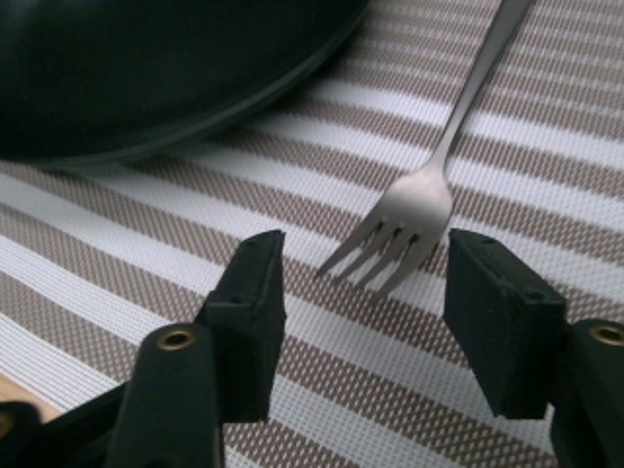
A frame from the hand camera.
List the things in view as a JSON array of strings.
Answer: ["fork", "striped woven mat", "dark round dish", "black gripper fingers"]
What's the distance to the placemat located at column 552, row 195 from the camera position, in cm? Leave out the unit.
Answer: 13
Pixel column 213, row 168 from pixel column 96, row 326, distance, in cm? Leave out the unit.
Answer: 7
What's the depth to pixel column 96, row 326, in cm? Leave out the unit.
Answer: 14
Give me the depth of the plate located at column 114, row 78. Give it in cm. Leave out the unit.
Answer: 19
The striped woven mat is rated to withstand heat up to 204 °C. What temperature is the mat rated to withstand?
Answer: Up to 204 °C
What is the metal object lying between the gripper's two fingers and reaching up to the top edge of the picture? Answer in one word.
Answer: Fork
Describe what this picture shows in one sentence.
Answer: A robot gripper's black fingers are open over a brown-and-white striped woven mat, with a silver fork lying on it and a dark round dish at the upper left.
